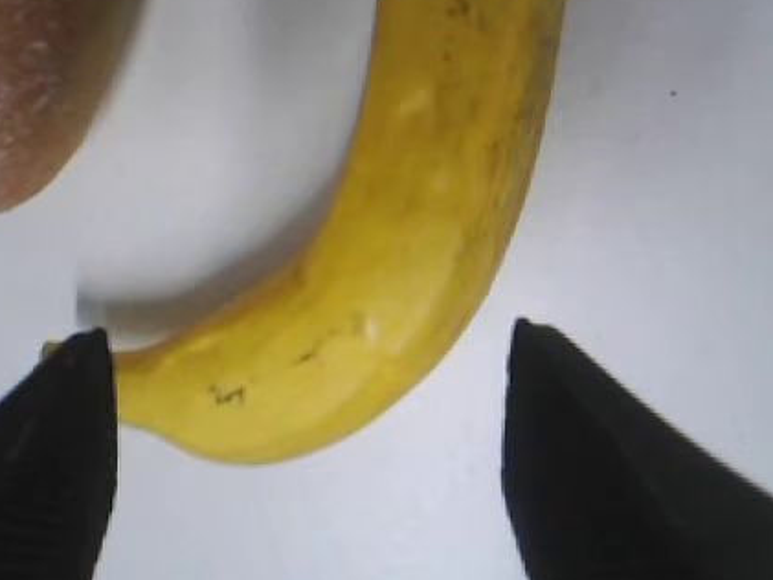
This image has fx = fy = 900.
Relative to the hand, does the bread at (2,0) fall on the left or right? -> left
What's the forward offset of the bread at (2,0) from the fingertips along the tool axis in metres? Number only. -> 0.096
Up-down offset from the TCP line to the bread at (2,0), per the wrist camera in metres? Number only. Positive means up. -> +0.033
